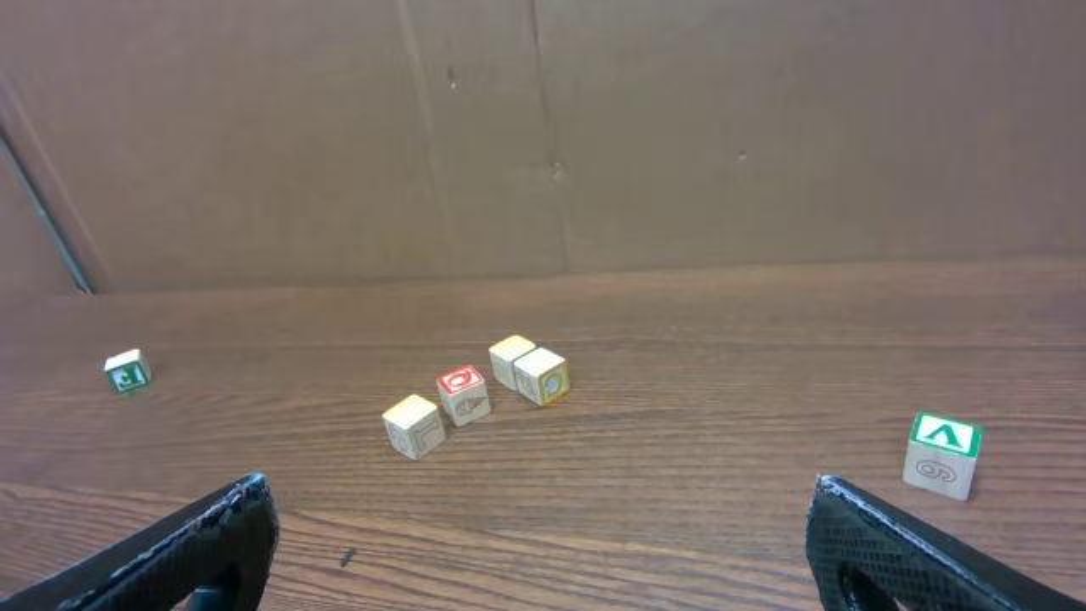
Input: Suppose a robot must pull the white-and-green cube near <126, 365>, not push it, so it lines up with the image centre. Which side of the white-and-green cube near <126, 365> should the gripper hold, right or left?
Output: right
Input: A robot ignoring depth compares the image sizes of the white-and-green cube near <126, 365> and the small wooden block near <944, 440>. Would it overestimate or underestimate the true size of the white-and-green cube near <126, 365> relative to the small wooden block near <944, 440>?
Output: underestimate
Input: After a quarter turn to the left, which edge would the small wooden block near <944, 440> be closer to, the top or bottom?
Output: top
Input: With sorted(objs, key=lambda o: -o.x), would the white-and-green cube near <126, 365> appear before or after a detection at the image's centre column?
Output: after
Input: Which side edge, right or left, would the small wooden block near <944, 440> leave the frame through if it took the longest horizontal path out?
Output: left
